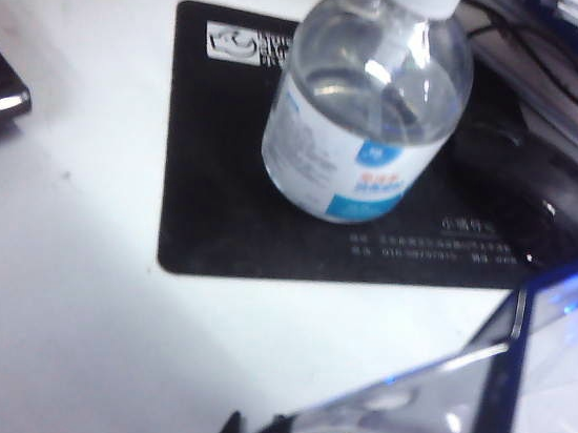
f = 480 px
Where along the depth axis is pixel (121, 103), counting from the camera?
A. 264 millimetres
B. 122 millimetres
A. 264 millimetres
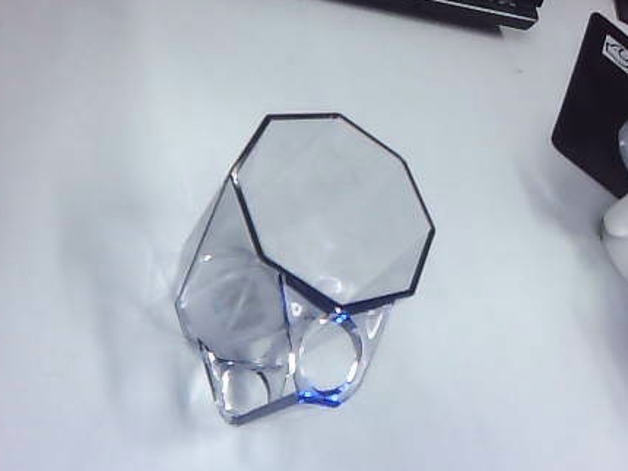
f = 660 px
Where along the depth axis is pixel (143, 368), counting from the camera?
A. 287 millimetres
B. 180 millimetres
A. 287 millimetres
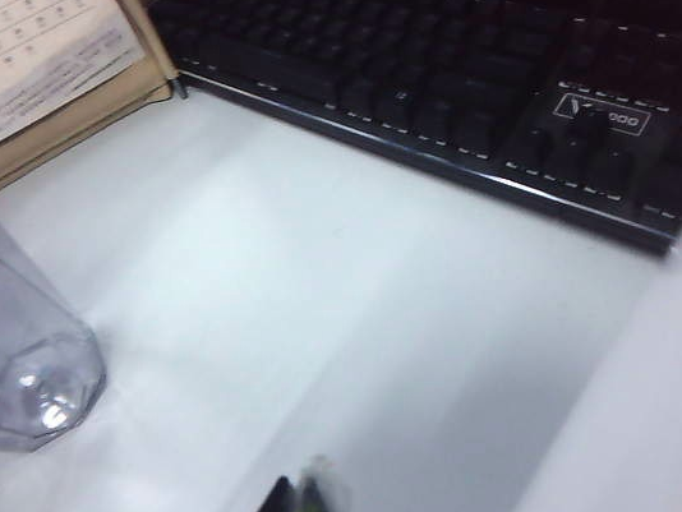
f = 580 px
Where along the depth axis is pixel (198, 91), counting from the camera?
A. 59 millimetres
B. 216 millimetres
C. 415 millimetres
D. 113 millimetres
C. 415 millimetres
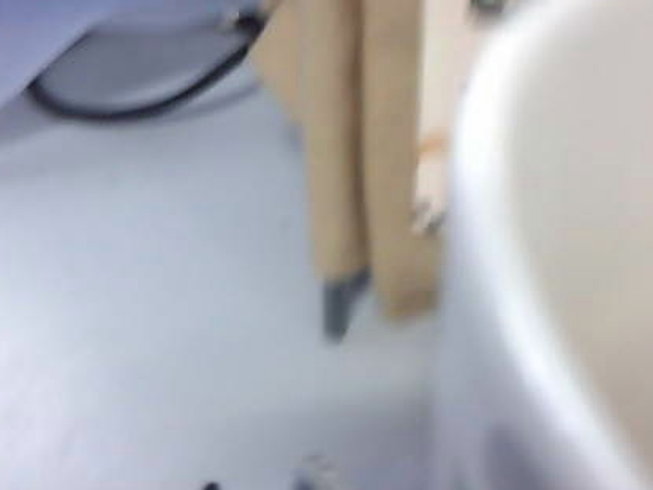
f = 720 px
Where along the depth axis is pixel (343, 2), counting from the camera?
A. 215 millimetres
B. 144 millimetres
B. 144 millimetres
